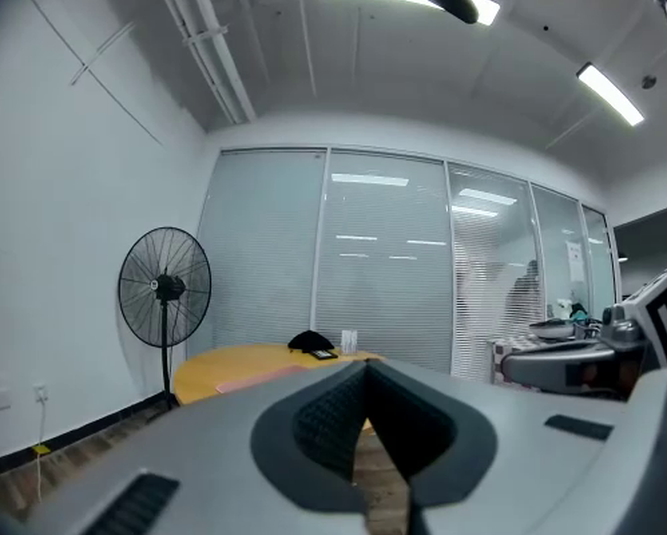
| more distant: the spot at (411,335) or the spot at (368,162) | The spot at (368,162) |
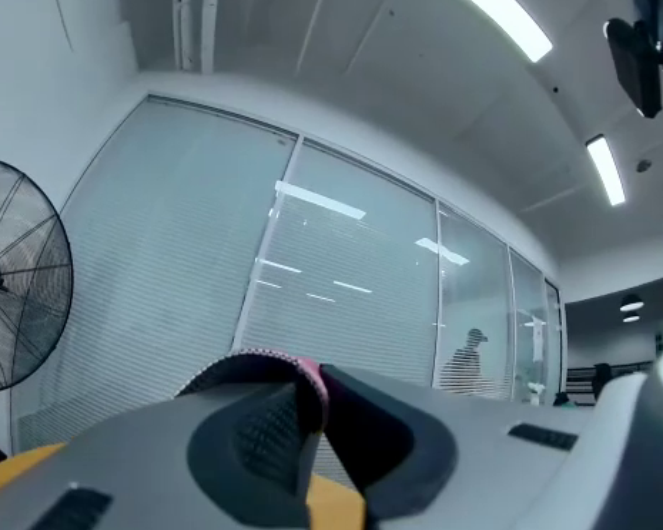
| more distant: the spot at (441,317) or the spot at (116,338) | The spot at (441,317) |
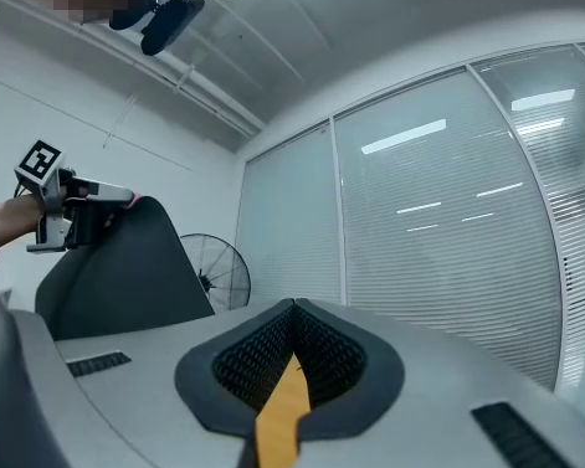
| more distant: the spot at (225,107) or the spot at (340,114) | The spot at (225,107) |
